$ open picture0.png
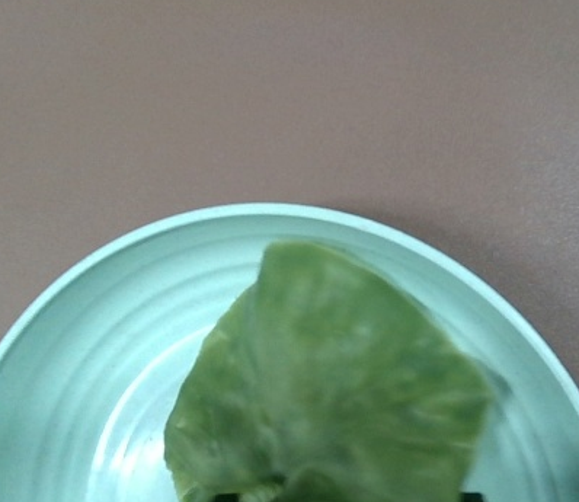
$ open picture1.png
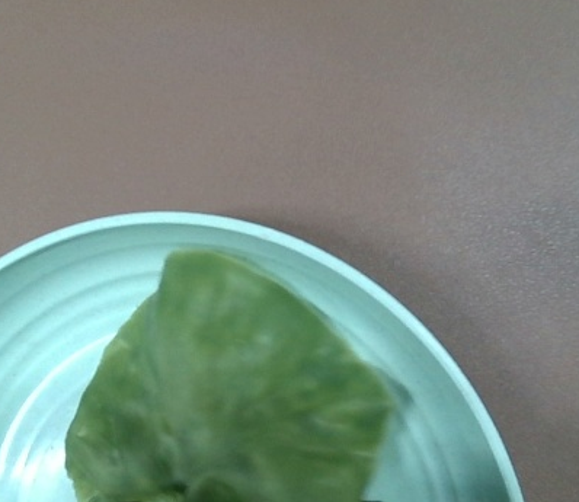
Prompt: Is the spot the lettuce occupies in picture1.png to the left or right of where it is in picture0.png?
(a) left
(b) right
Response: a

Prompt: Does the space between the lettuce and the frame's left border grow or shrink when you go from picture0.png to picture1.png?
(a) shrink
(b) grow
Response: a

